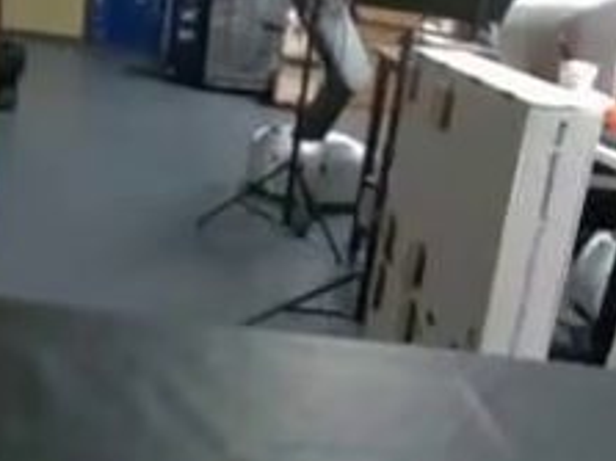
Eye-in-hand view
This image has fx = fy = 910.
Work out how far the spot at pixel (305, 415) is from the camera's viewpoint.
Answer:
That's 52.0 centimetres.
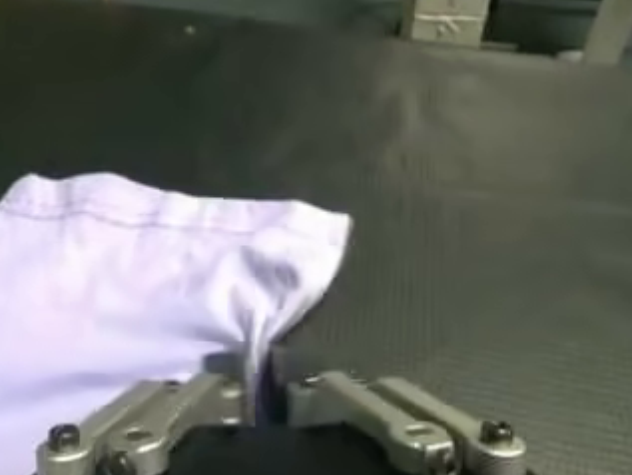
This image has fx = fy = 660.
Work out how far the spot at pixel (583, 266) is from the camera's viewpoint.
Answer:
That's 25.1 centimetres.
